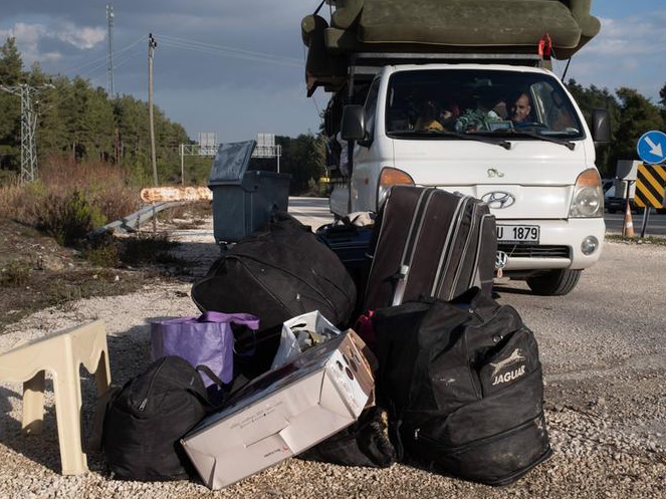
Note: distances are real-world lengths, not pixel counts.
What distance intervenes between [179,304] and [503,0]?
4544 millimetres

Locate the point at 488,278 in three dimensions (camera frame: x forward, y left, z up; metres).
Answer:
(5.01, -1.03, -0.19)

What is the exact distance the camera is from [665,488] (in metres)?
3.09

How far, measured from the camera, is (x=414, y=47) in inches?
304

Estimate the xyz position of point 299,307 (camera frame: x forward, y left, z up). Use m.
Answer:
(4.42, 0.19, -0.34)

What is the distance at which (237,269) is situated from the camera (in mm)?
4487

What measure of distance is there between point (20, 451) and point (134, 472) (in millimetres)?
763

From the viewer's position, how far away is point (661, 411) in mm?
4072

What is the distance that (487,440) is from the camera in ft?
10.2

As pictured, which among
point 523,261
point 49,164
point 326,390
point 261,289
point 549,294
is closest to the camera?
point 326,390

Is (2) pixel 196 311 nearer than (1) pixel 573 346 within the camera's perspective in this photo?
No

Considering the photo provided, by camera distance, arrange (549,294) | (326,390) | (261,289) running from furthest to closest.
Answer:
(549,294) > (261,289) > (326,390)

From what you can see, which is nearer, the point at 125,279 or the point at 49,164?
the point at 125,279

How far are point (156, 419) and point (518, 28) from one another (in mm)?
5845

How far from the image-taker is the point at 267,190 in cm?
831

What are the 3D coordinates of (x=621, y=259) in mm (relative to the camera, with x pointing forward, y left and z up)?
(12161, -4661, -162)

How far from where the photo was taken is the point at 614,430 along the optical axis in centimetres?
377

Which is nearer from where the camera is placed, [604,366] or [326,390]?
[326,390]

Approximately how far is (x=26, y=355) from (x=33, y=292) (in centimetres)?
473

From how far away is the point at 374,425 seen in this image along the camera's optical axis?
333cm

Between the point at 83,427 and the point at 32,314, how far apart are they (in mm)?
3214

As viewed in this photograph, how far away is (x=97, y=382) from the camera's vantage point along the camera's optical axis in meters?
4.07

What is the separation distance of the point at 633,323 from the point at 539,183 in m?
1.45
